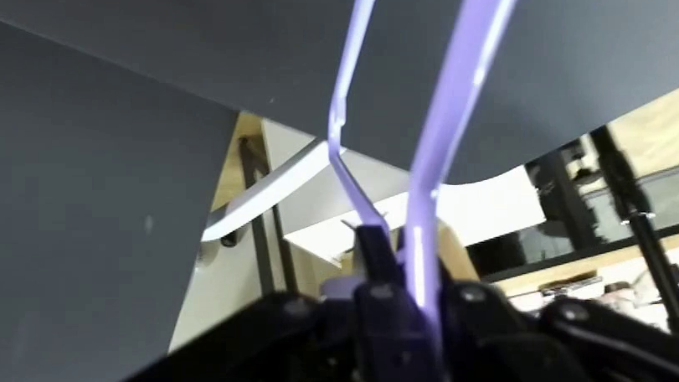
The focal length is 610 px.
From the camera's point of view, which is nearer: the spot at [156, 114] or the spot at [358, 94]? The spot at [358, 94].
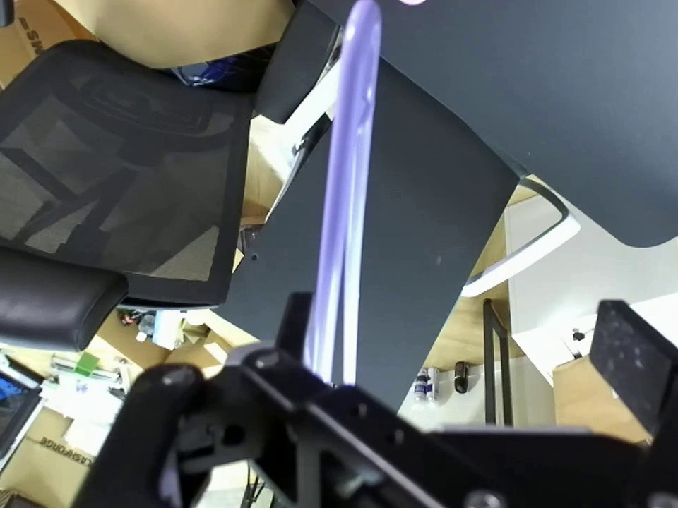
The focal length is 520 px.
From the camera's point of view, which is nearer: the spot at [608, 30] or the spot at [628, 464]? The spot at [628, 464].
